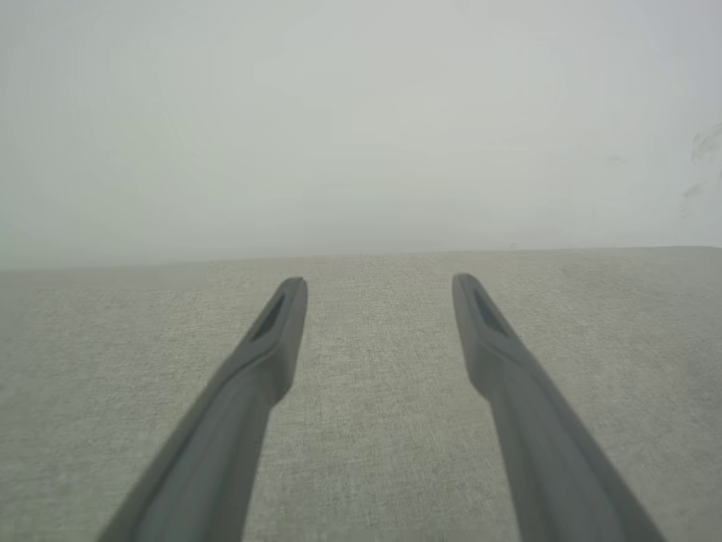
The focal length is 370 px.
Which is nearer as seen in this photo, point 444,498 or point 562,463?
point 562,463

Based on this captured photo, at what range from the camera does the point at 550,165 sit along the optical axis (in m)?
0.542

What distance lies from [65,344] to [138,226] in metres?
0.282

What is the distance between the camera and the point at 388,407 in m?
0.218

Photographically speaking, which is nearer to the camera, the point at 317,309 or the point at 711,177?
the point at 317,309

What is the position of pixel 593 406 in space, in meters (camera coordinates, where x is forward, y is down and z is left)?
(0.217, 0.085, -0.145)

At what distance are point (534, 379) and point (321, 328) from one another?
0.729 ft

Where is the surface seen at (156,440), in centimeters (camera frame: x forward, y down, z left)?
(20.1, 8.8, 10.6)

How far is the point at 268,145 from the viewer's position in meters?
0.472

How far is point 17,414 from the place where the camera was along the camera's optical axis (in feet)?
0.698

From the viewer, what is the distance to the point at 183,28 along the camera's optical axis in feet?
1.291

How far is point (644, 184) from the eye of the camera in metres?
0.588

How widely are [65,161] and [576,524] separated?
578 millimetres

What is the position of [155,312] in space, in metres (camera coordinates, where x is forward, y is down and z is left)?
(0.297, 0.031, 0.157)

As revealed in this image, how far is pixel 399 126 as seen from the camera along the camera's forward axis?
47.9 centimetres

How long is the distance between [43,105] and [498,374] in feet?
1.808

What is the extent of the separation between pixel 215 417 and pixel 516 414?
0.054 m

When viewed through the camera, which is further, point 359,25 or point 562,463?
point 359,25

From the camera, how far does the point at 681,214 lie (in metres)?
0.636

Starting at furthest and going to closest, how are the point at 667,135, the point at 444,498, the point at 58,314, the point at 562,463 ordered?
the point at 667,135, the point at 58,314, the point at 444,498, the point at 562,463

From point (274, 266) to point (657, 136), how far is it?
63.2cm

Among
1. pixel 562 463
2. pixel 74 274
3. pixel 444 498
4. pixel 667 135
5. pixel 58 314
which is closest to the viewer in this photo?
pixel 562 463

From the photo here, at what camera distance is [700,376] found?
23.9 cm
